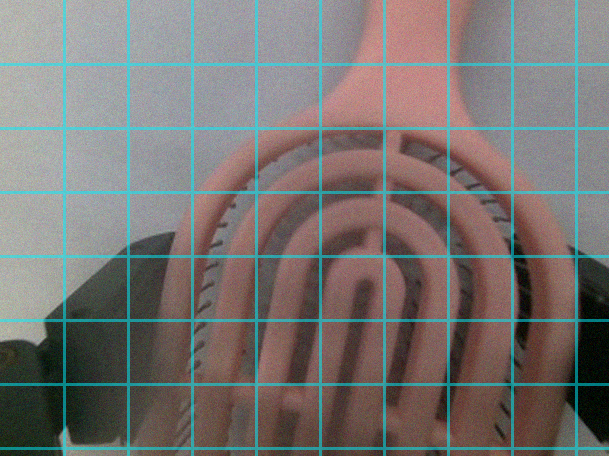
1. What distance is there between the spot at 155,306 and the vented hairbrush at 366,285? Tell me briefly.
Looks like 0.039 m.
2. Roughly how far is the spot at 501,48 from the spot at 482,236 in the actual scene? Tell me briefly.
About 0.058 m apart.
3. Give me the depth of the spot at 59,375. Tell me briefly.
Maybe 0.061 m.
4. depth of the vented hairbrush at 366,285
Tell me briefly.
It's 0.073 m away.
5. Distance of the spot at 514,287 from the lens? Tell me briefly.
0.069 m.
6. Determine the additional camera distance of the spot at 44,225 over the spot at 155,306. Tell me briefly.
0.045 m, approximately.
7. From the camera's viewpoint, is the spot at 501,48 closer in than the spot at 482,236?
no
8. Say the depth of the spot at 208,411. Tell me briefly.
It's 0.072 m away.
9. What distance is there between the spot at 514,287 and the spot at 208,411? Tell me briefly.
Best guess: 0.056 m.
